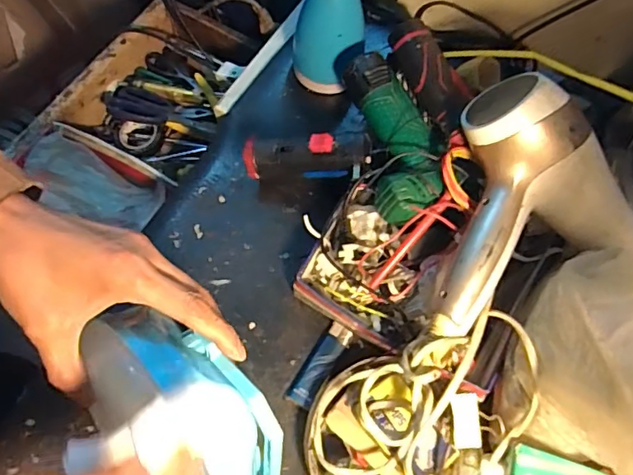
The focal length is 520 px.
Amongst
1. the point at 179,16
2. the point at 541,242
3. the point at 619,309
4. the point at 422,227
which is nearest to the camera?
the point at 619,309

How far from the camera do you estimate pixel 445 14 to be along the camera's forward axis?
57.4cm

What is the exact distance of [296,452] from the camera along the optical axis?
462mm

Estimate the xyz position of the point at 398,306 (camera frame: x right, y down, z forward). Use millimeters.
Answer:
(75, 62, 474)

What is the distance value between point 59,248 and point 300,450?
0.896 feet

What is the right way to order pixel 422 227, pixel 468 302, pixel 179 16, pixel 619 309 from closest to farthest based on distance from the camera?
pixel 619 309, pixel 468 302, pixel 422 227, pixel 179 16

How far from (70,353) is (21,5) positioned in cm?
97.5

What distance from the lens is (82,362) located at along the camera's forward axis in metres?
0.333

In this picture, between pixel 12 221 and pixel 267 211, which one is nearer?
pixel 12 221

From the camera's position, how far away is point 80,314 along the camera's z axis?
319 mm

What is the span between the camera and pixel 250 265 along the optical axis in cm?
52.9

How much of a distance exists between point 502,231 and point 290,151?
0.225 metres

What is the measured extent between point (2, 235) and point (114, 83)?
49.9cm

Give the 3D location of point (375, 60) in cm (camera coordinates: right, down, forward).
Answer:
(6.0, -17.9, 51.3)

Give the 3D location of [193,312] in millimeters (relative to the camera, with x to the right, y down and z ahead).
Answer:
(-77, 46, 329)

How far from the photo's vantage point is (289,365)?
494 millimetres

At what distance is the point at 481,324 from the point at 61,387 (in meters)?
0.297

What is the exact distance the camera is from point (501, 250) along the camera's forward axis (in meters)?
0.400

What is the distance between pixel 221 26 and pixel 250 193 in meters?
0.329

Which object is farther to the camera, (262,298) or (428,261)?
(262,298)

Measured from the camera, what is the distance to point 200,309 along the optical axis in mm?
331

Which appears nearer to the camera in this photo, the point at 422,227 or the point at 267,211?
the point at 422,227

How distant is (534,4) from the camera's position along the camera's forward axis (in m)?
0.536
